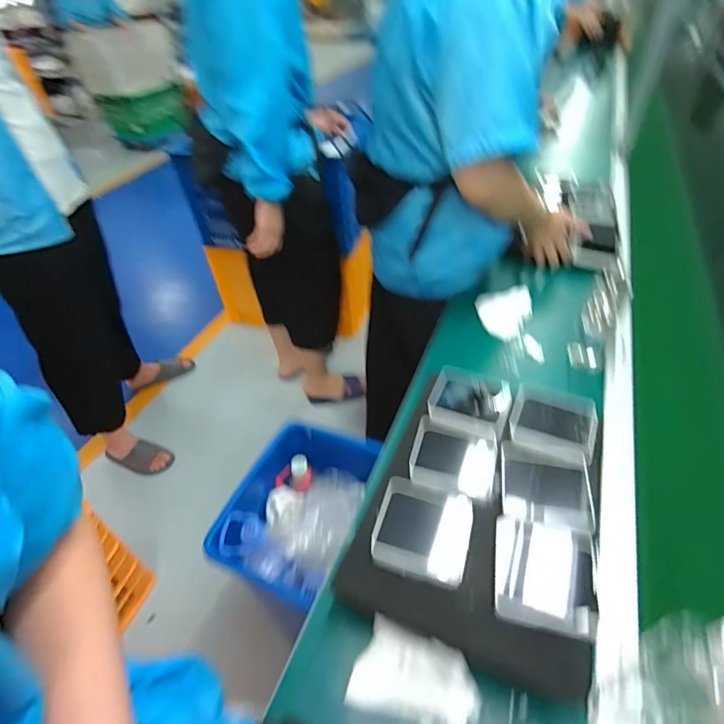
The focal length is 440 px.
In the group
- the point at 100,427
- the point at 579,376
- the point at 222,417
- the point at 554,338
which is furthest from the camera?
the point at 222,417

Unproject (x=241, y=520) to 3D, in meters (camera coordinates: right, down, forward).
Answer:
(-0.217, 0.286, 0.791)

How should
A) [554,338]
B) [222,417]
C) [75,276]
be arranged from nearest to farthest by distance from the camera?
1. [554,338]
2. [75,276]
3. [222,417]

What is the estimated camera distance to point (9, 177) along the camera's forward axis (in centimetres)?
102.1

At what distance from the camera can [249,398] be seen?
74.20 inches

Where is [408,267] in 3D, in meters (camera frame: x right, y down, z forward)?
(0.097, -0.197, 0.911)

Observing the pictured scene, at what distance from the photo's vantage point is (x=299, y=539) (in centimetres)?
68.2

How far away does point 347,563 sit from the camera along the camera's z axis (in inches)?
19.41

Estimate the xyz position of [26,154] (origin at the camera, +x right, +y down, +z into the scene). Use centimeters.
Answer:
(-81.8, -50.5, 106.9)

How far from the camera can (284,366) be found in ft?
6.359

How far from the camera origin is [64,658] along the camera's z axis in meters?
0.256

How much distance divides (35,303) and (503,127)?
4.437ft

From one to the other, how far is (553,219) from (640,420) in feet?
2.005

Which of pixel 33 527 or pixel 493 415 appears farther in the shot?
pixel 493 415

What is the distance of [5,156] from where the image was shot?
39.65 inches

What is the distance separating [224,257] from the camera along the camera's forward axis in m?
1.964

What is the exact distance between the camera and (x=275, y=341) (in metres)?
2.022

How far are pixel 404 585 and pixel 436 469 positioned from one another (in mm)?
137

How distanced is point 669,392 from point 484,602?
0.918 m

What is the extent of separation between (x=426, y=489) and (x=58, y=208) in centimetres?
121.3

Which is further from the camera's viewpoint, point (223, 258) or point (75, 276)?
point (223, 258)

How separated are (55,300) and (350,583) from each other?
1.299 metres

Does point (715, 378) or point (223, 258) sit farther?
point (223, 258)
